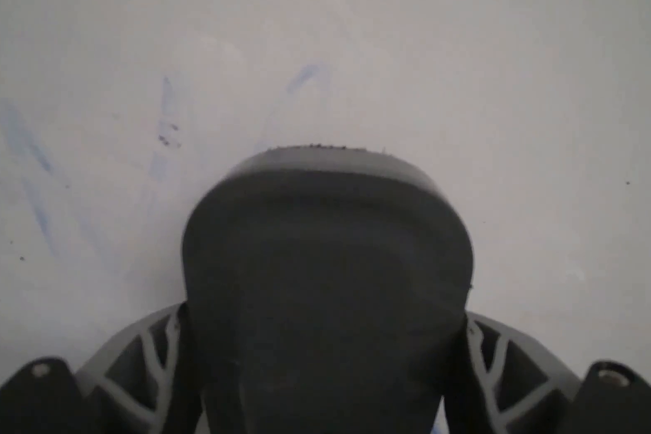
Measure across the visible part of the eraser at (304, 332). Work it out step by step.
True size ≈ 6.3 cm
Opposite edges: (190, 332), (461, 332)
Size in pixels = 461 - 190 = 271 px
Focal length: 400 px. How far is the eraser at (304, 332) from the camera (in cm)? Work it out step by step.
Distance = focal length · true size / size in pixels = 400 · 6.3 / 271 = 9.3 cm
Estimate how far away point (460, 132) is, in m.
0.10
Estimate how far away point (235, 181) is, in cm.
8.0
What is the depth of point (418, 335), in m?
0.09
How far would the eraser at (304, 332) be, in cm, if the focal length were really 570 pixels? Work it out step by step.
Distance = focal length · true size / size in pixels = 570 · 6.3 / 271 = 13.3 cm
